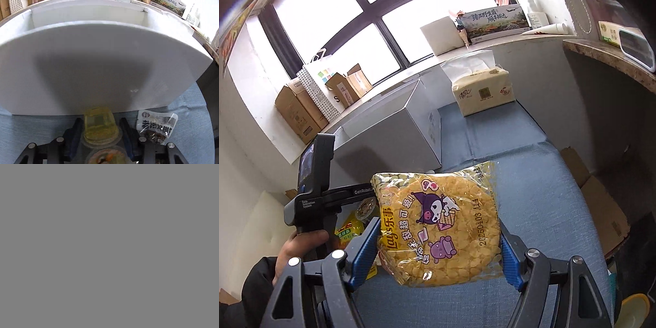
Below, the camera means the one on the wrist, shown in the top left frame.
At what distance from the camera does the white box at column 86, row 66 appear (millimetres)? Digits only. 58
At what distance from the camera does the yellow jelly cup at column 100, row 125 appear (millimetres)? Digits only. 99
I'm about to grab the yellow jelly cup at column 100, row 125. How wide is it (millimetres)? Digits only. 37
